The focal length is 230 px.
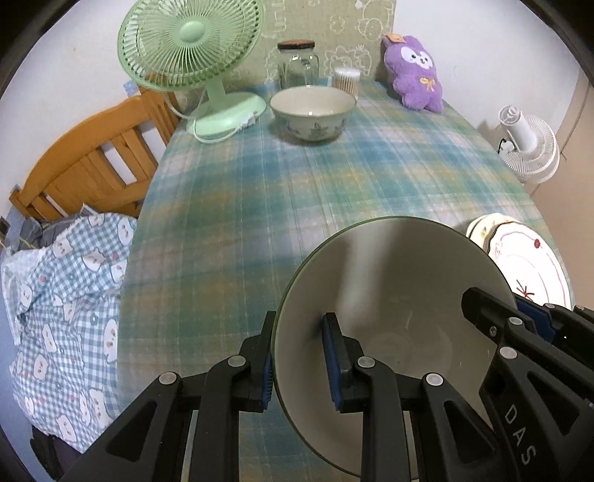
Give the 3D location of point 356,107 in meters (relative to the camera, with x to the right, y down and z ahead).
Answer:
(0.115, -0.307, 0.379)

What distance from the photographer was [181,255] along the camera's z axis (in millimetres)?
238

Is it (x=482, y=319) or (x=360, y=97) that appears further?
(x=360, y=97)

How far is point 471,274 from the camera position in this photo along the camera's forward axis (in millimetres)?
100

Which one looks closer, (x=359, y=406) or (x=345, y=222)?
(x=359, y=406)

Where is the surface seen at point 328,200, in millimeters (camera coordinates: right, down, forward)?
(34, -69, 263)

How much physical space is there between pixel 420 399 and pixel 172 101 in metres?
0.663

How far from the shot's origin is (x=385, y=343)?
13.3 centimetres

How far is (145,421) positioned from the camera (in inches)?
1.77

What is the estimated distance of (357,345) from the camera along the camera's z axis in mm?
90

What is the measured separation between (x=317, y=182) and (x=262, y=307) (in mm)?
167

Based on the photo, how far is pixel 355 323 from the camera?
0.131 metres

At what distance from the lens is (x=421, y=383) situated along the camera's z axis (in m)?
0.064

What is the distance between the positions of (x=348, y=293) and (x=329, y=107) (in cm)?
31.8

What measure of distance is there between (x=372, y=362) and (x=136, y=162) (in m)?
0.755

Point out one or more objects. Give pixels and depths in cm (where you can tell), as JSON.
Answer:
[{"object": "large plain cream bowl", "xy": [400, 282], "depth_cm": 12.4}, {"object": "green desk fan", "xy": [189, 47]}, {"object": "glass jar", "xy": [297, 63]}, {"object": "red motif", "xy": [537, 244]}, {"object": "wooden chair", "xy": [96, 160]}, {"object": "smaller floral bowl", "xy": [312, 111]}]

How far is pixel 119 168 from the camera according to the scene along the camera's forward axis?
1.714ft

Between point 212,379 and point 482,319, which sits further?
point 482,319
